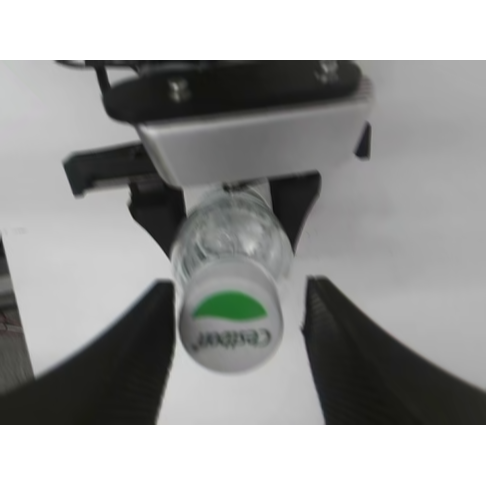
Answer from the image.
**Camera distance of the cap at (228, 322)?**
It's 108 millimeters away.

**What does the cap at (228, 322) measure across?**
It's about 30 millimeters across.

